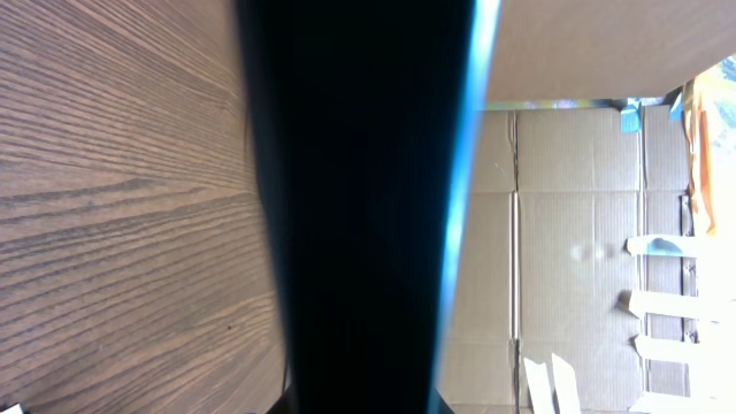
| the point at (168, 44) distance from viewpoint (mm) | 291 |
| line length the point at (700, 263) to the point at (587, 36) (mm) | 703 |
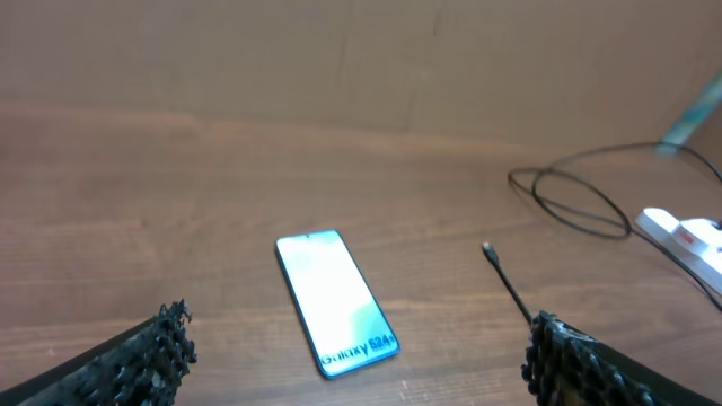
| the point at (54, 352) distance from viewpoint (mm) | 271 |
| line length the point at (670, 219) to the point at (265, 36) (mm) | 689 |
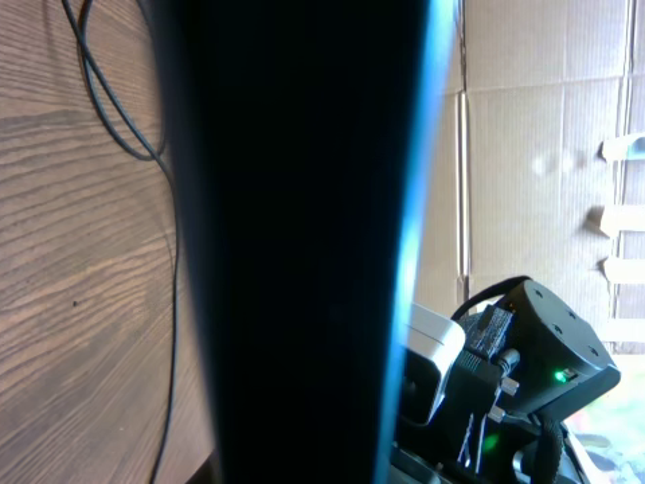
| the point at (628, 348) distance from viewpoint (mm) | 981 |
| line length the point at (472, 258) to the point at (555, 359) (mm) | 764 |
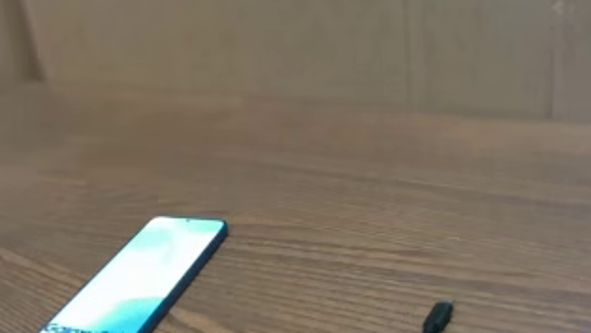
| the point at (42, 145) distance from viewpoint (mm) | 762 |
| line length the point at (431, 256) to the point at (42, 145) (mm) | 538 |
